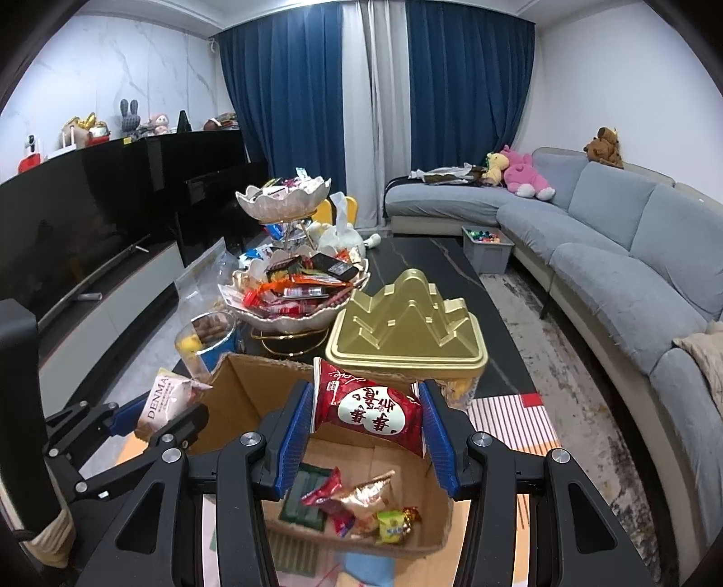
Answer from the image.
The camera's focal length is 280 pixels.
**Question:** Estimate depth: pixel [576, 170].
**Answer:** About 140.8 cm.

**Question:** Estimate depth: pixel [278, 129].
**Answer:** About 203.3 cm.

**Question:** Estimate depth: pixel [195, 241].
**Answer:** About 153.9 cm.

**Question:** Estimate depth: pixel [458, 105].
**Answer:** About 190.8 cm.

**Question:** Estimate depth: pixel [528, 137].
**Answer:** About 199.7 cm.

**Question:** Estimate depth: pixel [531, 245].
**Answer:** About 118.2 cm.

